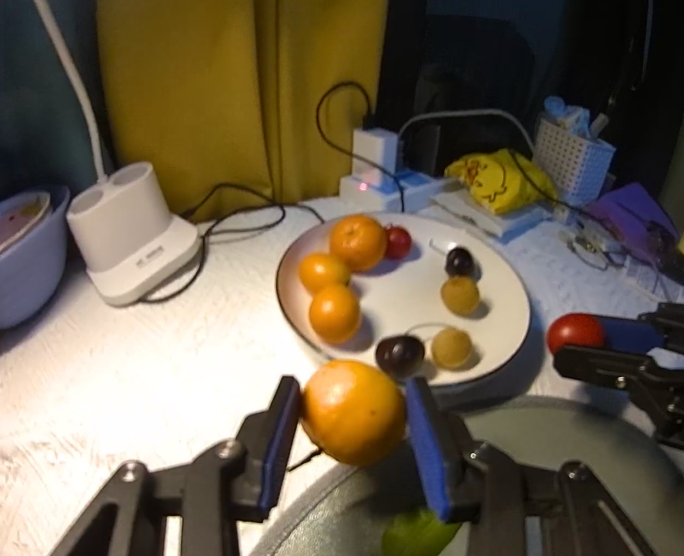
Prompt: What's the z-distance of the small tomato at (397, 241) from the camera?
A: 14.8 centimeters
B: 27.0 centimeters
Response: B

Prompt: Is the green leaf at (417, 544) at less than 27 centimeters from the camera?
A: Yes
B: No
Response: A

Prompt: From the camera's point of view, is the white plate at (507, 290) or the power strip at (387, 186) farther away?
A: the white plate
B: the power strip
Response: B

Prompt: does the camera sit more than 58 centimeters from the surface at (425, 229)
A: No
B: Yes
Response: A

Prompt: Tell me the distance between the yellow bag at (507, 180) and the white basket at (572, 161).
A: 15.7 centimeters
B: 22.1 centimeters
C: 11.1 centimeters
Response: A

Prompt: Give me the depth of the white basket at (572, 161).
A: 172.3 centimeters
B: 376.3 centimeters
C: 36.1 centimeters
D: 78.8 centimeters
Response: C

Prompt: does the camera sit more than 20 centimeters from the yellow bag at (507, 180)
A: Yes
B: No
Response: A

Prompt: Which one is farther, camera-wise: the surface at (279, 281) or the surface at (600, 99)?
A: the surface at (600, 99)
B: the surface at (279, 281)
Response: A

